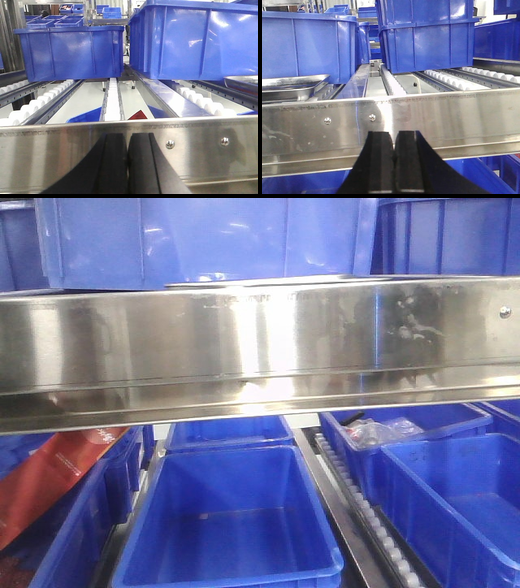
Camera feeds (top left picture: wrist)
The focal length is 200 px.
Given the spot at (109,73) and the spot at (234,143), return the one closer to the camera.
the spot at (234,143)
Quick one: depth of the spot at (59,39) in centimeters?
approximately 63.8 cm
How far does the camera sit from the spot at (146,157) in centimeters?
approximately 8.5 cm
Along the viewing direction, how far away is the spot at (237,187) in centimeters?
approximately 20.9 cm
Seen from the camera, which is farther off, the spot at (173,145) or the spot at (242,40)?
the spot at (242,40)
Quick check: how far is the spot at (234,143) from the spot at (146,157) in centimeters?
approximately 15.4 cm
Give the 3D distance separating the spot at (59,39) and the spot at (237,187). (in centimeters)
approximately 59.5 cm
